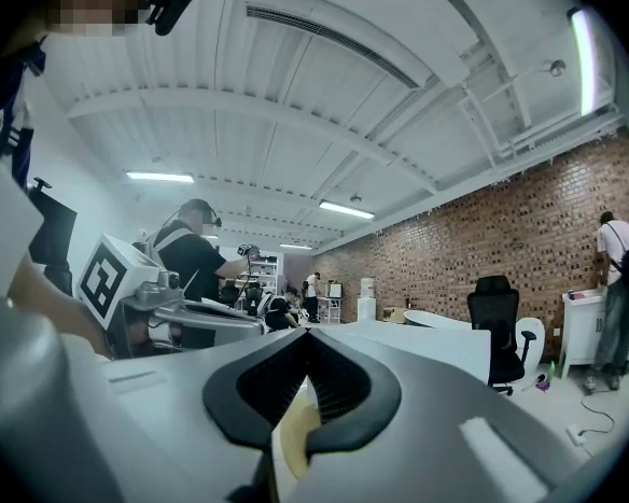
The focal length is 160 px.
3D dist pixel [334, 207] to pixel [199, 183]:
2.60m
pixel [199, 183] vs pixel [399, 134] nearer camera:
pixel [399, 134]
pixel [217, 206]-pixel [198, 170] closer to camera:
pixel [198, 170]
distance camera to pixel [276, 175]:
2.69m
